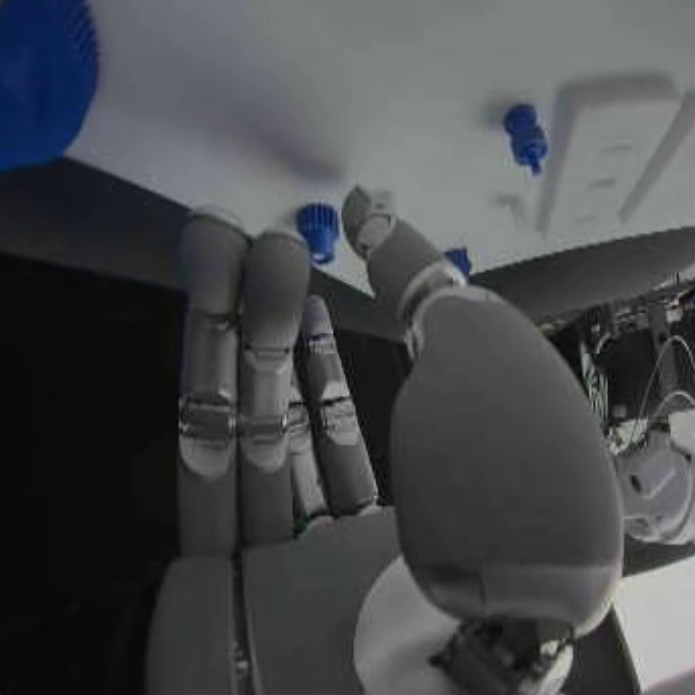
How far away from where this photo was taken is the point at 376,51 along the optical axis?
62 millimetres

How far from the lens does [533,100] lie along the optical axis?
0.070 meters

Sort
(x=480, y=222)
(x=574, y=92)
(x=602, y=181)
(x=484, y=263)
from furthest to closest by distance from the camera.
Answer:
1. (x=484, y=263)
2. (x=480, y=222)
3. (x=602, y=181)
4. (x=574, y=92)

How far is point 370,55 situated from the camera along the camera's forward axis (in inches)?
2.48

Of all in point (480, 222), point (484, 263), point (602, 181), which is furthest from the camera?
point (484, 263)

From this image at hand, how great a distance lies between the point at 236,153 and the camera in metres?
0.093

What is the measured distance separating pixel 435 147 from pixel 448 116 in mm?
15

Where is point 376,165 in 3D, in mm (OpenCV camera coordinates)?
(12, -63, 108)

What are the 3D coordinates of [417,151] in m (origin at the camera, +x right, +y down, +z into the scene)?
(0.028, -0.066, 0.101)

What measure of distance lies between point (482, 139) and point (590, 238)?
0.158 meters

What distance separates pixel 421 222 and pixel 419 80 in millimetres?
87

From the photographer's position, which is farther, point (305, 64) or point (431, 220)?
point (431, 220)

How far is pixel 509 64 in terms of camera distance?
5.9 centimetres

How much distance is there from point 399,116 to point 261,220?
8.4 cm

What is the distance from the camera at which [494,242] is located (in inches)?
7.11

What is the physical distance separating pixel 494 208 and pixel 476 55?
0.093m

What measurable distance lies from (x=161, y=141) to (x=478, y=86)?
11.2 centimetres

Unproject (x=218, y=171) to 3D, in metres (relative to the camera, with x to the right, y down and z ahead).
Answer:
(-0.055, -0.058, 0.100)

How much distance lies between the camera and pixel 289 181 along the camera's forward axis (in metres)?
0.113

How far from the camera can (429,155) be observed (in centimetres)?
10.3

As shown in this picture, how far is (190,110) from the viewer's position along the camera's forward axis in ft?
0.231

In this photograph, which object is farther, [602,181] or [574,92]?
[602,181]
